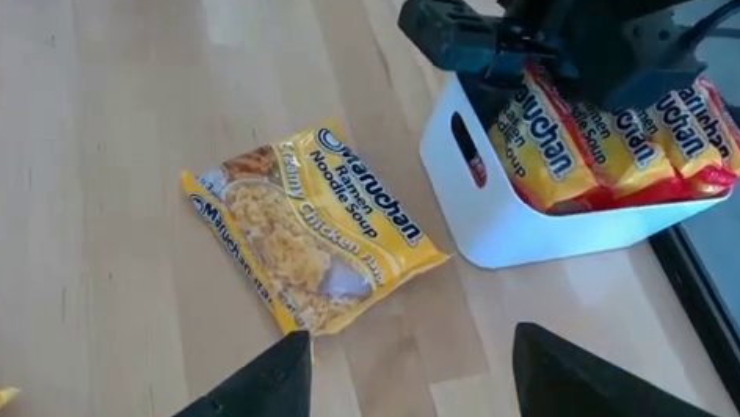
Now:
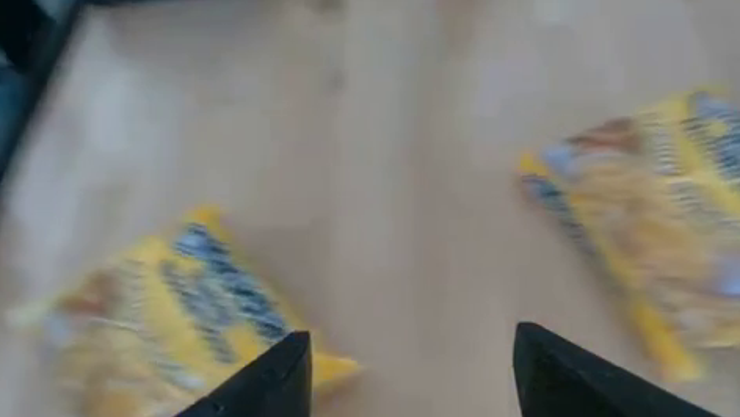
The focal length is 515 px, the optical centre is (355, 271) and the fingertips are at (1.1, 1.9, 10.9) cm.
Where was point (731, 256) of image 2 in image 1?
[336, 264]
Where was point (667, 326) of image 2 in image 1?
[294, 323]
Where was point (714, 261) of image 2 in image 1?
[325, 268]
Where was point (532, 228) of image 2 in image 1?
[198, 241]
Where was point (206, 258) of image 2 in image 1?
out of view
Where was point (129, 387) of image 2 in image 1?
out of view
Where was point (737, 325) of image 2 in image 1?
[338, 317]
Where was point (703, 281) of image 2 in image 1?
[317, 285]
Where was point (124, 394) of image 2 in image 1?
out of view
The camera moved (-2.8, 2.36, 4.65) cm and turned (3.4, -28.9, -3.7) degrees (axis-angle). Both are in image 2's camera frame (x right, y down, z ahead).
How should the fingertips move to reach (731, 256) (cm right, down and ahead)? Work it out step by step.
Same point in image 1: (336, 264)
Lens distortion: small
Without the rotation = (336, 264) rotated by (-3.4, 28.9, 3.7) degrees = (614, 304)
Disparity in x = 614 - 731 = -117 px
Pixels from centre = 614 - 355 = 259 px
Depth = (focal length * move right - pixels from centre * move ahead) / disparity = (515 * (-2.8) - 259 * 4.65) / (-117) = (-1442 - 1204.35) / (-117) = -2646.35 / (-117) = 22.6 cm
Right of the camera ≈ 16.7 cm
Down from the camera ≈ -0.7 cm
Offset = (right, down, depth) - fingertips = (16.7, -0.7, 22.6) - (1.1, 1.9, 10.9) = (15.6, -2.6, 11.7) cm
Between the fingers? no
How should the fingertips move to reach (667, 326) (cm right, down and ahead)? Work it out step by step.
Same point in image 1: (294, 323)
Lens distortion: small
Without the rotation = (294, 323) rotated by (-3.4, 28.9, 3.7) degrees = (560, 364)
Disparity in x = 560 - 667 = -107 px
Pixels from centre = 560 - 355 = 205 px
Depth = (focal length * move right - pixels from centre * move ahead) / disparity = (515 * (-2.8) - 205 * 4.65) / (-107) = (-1442 - 953.25) / (-107) = -2395.25 / (-107) = 22.4 cm
Right of the camera = (x - centre x) * depth / focal length = (667 - 355) * 22.4 / 515 = 13.6 cm
Down from the camera = (y - centre y) * depth / focal length = (326 - 271) * 22.4 / 515 = 2.4 cm
Offset = (right, down, depth) - fingertips = (13.6, 2.4, 22.4) - (1.1, 1.9, 10.9) = (12.5, 0.5, 11.5) cm
Between the fingers? no
